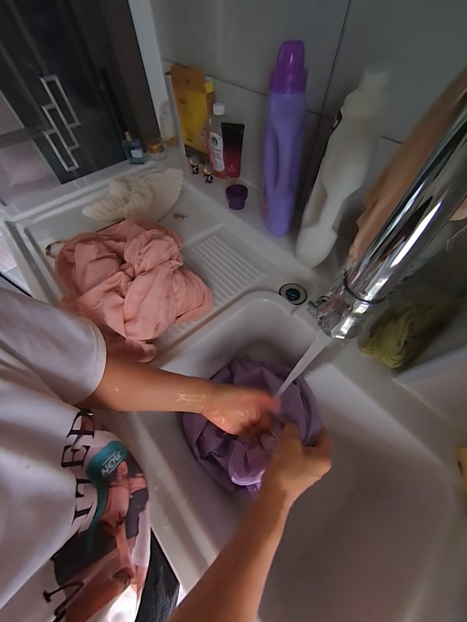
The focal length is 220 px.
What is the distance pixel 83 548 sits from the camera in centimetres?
20.0

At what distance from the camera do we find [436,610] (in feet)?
0.84

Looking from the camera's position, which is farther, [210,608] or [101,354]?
[101,354]

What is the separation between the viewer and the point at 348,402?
0.43 meters

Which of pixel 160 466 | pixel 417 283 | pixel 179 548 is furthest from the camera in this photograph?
pixel 417 283

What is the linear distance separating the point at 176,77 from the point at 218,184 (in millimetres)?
258

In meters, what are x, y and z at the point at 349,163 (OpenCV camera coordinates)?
(0.162, -0.206, 0.311)

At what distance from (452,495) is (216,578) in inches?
13.00

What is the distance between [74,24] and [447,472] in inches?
50.06

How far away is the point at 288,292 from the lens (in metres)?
0.53

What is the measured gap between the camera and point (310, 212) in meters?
0.42

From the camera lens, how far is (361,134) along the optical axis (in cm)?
28.7

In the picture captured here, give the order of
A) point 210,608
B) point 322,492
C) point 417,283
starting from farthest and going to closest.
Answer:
point 322,492 → point 417,283 → point 210,608

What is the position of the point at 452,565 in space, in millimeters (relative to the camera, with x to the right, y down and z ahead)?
(270, 313, 274)

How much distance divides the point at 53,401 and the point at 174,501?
0.23 m

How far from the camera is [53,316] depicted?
247 mm

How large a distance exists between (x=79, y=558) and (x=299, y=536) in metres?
0.43

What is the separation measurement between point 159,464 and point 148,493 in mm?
37

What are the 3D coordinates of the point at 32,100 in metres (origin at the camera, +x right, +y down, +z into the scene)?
(-0.529, -0.556, 0.587)

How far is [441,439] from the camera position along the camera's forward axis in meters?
0.34

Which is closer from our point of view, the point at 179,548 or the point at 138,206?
the point at 179,548

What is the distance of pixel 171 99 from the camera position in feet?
2.20

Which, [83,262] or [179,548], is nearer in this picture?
[179,548]
